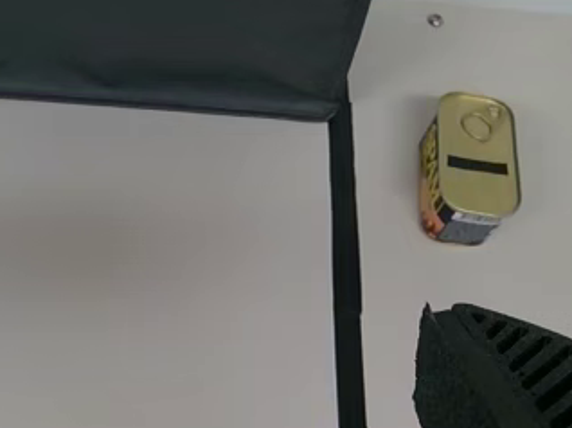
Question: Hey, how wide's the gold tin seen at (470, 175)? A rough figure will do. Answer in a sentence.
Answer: A grasp on the gold tin seen at (470, 175) requires a jaw opening of about 65 millimetres.

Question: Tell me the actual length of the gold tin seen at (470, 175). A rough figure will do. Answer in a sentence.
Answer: Taking its longest dimension, the gold tin seen at (470, 175) measures about 107 millimetres.

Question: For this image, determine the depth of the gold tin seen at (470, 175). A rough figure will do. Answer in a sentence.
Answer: The gold tin seen at (470, 175) is at a depth of 477 millimetres.

